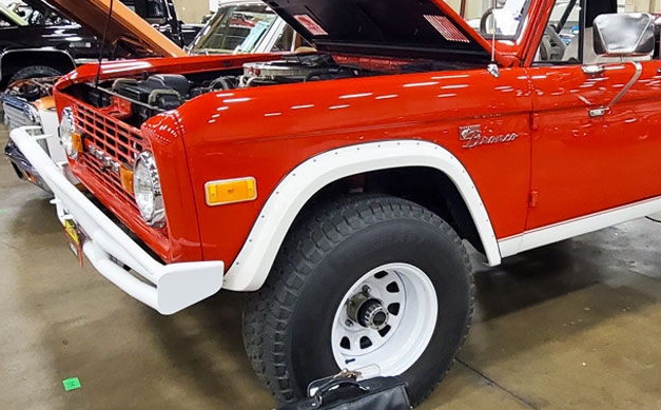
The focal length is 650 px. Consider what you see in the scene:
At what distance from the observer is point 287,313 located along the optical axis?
214 cm

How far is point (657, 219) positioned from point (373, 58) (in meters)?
2.04

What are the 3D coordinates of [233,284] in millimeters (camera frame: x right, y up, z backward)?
(-297, -246, -2068)

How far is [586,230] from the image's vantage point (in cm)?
278

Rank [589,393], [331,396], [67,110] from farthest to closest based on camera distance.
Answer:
[67,110] > [589,393] > [331,396]

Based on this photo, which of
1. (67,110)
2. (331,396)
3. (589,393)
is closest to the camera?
(331,396)

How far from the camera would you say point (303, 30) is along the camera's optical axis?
3.74m

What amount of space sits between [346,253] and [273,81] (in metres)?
0.93

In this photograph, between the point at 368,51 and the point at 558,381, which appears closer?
the point at 558,381

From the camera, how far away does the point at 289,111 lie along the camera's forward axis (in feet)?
6.57

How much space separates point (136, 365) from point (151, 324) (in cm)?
40

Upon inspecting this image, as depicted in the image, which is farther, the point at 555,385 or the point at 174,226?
the point at 555,385

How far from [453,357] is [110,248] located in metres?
1.31

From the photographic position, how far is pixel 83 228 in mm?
2411

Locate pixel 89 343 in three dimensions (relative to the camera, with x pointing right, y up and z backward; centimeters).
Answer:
(-113, -65, -321)

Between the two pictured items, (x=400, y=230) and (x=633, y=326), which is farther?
(x=633, y=326)

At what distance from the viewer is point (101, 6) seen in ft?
17.1

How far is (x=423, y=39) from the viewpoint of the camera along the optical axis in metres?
2.80

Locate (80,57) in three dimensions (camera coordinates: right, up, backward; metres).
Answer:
(-3.92, 2.34, -10.67)

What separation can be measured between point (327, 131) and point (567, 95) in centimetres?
106

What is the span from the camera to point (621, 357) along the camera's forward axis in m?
2.80

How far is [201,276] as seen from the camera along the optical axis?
198cm

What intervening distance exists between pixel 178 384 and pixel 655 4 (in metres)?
2.87
